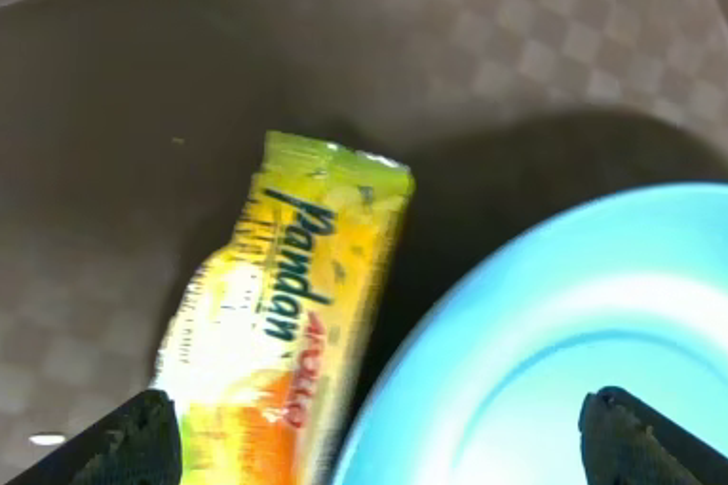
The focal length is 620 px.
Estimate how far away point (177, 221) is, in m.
0.183
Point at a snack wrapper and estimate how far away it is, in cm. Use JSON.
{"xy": [261, 352], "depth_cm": 16.7}
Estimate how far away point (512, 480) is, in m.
0.189
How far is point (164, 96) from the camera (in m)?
0.186
